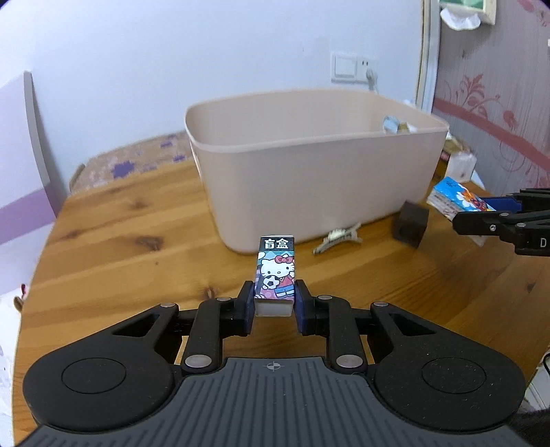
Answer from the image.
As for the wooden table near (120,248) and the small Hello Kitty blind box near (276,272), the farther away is the wooden table.
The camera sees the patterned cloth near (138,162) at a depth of 455 mm.
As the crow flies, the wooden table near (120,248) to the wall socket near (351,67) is 736 mm.
